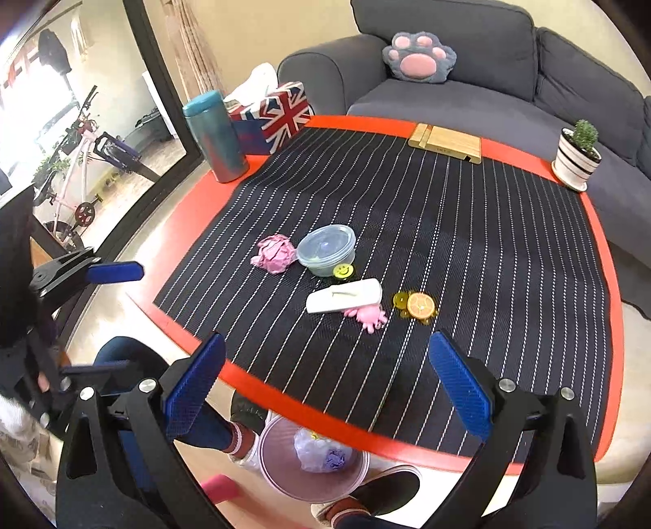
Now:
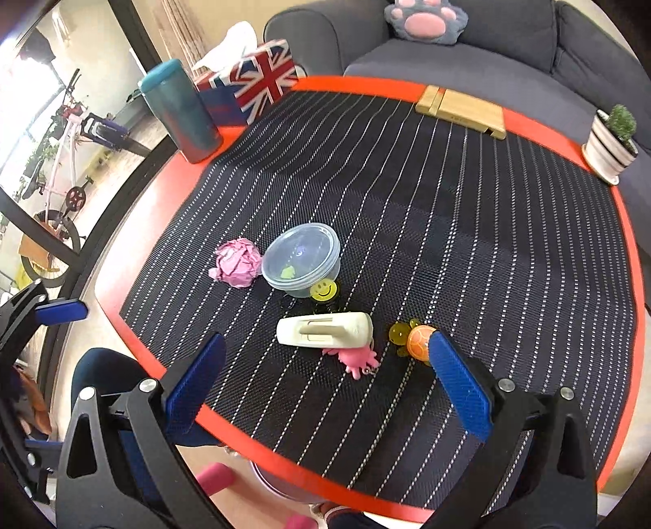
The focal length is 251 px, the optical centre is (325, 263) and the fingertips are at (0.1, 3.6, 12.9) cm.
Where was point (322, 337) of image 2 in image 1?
[343, 303]
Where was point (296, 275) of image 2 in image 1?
[323, 258]
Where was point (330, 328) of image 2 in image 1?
[350, 296]
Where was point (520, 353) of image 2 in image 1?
[497, 318]
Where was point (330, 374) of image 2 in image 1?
[350, 334]
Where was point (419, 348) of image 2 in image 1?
[417, 308]
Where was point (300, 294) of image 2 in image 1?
[325, 273]
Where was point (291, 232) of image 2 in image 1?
[317, 231]
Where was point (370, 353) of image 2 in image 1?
[380, 312]
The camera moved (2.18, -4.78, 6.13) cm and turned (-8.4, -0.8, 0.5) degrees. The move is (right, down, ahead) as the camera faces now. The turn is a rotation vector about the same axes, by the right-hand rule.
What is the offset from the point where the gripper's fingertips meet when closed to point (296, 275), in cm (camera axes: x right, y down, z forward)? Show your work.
In image 1: (323, 258)
Lens distortion: small
With the camera's turn undone = (323, 258) rotated by (8.4, 0.8, -0.5) degrees = (326, 221)
Shift in y = 221 - 275 = -54 px
Pixels from centre = 221 - 263 = -42 px
Depth = (focal length * move down - pixels from centre * move ahead) / shift = (251 * (-4.78) - (-42) * 6.13) / (-54) = (-1199.78 - (-257.46)) / (-54) = -942.32 / (-54) = 17.5 cm
Right of the camera = (x - centre x) * depth / focal length = (296 - 325) * 17.5 / 251 = -2.0 cm
Down from the camera = (y - centre y) * depth / focal length = (275 - 263) * 17.5 / 251 = 0.8 cm
Offset = (right, down, depth) - fingertips = (-2.0, 0.8, 17.5) - (0.1, 3.6, 12.9) = (-2.1, -2.8, 4.6) cm
Would the fingertips close on that exact spot? no
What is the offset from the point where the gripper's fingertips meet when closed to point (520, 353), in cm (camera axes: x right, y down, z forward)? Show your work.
In image 1: (497, 318)
Lens distortion: too large to triangulate
Depth by eye ≈ 14.0 cm
Right of the camera ≈ 15.0 cm
Down from the camera ≈ 6.9 cm
Offset = (right, down, depth) - fingertips = (15.0, 6.9, 14.0) - (0.1, 3.6, 12.9) = (14.9, 3.3, 1.1) cm
Would the fingertips close on that exact spot? no
